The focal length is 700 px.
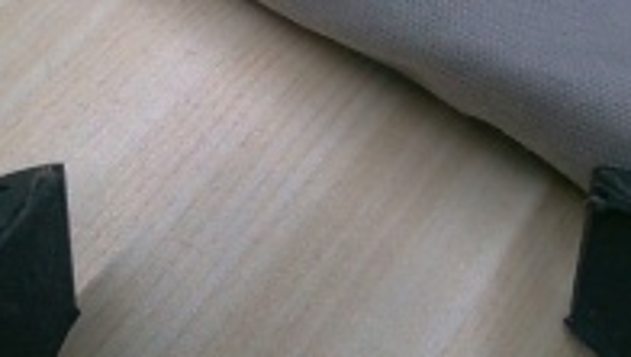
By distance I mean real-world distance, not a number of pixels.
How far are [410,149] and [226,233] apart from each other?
0.034 metres

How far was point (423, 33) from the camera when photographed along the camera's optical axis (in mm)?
107

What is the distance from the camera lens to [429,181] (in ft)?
0.382

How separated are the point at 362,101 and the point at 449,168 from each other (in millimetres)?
19

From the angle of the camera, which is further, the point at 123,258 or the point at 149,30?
the point at 149,30

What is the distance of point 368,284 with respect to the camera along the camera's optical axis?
4.23 inches

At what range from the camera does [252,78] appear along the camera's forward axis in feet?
0.406

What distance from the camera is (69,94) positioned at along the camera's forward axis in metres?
0.120

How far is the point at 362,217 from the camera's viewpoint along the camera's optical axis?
0.369ft

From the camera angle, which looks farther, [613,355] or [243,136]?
[243,136]

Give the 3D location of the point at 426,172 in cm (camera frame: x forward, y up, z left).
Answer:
(11.7, 0.1, -1.8)

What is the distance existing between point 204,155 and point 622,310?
6.6 cm

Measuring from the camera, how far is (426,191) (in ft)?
0.379

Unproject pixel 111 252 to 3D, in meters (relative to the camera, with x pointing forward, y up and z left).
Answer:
(0.107, -0.012, 0.032)

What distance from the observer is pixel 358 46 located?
0.116 metres

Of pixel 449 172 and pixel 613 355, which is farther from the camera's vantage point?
pixel 449 172

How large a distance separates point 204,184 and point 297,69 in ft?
0.092

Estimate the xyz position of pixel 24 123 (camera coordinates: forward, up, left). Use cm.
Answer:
(11.7, 0.9, 5.0)

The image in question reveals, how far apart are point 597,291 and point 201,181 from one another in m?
0.061

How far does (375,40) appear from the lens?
0.112 m
